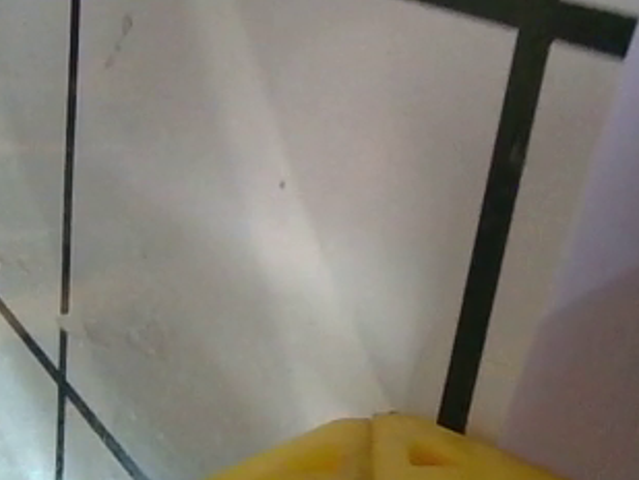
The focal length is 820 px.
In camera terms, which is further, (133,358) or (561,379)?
(133,358)

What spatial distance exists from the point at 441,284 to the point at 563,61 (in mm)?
28

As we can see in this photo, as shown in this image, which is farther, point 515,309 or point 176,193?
point 176,193

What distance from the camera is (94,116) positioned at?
149 mm

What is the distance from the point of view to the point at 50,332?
0.18 m

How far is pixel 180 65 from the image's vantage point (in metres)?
0.12

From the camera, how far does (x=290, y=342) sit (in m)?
0.11

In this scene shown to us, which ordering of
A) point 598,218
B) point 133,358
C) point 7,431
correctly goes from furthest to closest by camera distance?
1. point 7,431
2. point 133,358
3. point 598,218

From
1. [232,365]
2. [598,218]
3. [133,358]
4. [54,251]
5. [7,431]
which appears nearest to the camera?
[598,218]

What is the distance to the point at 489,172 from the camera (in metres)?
0.08

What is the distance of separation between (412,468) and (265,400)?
0.04 metres

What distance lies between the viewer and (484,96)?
0.08 meters

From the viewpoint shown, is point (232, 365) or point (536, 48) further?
point (232, 365)

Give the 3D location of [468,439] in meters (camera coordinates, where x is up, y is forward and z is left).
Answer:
(-0.020, 0.084, -0.015)

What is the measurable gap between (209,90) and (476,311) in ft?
0.18

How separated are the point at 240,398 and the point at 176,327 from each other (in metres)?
0.02

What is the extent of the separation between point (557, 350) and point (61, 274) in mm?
121

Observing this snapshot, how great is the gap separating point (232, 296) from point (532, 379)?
0.175ft

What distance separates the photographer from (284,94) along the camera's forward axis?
105mm

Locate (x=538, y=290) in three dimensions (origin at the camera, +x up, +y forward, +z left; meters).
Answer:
(-0.005, 0.080, -0.021)

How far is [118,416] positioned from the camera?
16.1 cm

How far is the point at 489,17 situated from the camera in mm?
78

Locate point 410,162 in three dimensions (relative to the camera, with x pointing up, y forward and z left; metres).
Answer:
(0.009, 0.090, -0.010)
